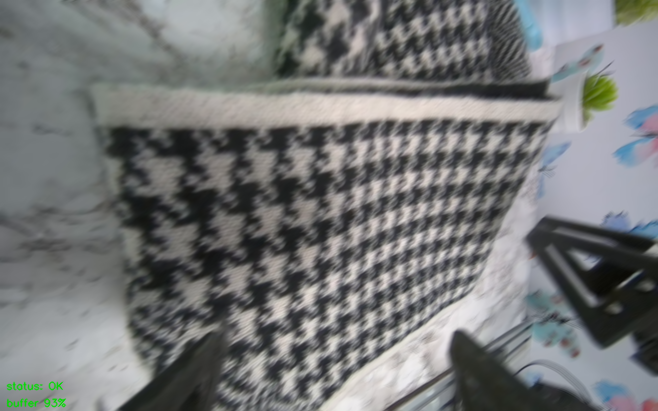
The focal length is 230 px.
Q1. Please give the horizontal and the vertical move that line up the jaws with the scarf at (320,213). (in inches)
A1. Correction is 0.3 in left and 0.8 in up.

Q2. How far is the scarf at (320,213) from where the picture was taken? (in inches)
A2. Estimated at 5.8 in.

